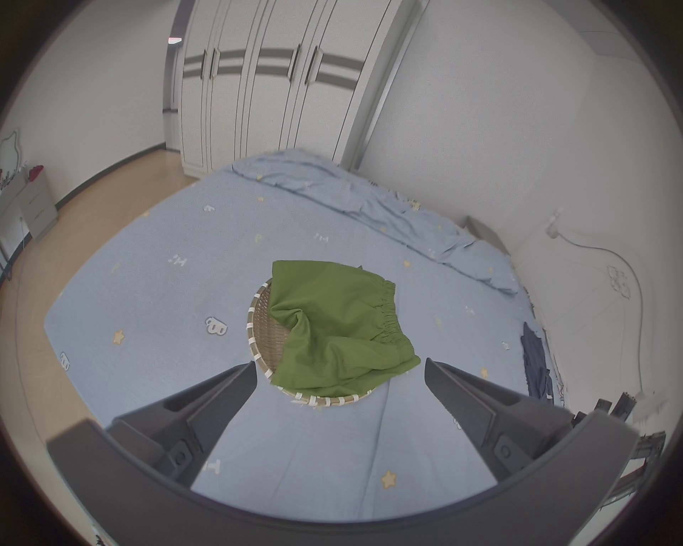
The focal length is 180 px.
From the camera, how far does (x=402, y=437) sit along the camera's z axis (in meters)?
0.288

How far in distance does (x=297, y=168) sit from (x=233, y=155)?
0.890 m

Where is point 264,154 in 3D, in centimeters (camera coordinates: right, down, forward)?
(-44.3, -68.2, 89.6)

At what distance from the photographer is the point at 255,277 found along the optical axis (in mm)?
437

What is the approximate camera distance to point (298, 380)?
232 mm

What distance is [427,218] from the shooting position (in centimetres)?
88.7

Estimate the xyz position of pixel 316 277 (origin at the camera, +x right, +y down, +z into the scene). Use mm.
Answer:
(-46, 8, 345)

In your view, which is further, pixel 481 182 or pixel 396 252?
pixel 481 182

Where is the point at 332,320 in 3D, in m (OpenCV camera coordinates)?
(-0.017, 0.086, 0.330)

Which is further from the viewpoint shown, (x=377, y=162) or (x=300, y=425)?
(x=377, y=162)

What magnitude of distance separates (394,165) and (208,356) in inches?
69.86

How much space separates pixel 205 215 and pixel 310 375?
601 millimetres

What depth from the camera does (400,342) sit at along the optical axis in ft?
1.024

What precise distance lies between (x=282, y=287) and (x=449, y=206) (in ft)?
5.862

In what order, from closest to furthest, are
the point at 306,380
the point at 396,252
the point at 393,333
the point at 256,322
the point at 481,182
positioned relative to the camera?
the point at 306,380 < the point at 256,322 < the point at 393,333 < the point at 396,252 < the point at 481,182

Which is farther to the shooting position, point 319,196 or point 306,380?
point 319,196

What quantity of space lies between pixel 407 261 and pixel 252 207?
0.613m

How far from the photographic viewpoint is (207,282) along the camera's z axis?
1.257ft

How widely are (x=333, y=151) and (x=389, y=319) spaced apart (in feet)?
3.727

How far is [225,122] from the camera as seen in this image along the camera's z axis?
1.006m

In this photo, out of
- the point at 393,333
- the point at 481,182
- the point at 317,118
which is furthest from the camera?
the point at 481,182

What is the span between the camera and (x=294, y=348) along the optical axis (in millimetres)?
256

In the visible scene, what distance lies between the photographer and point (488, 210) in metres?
1.438
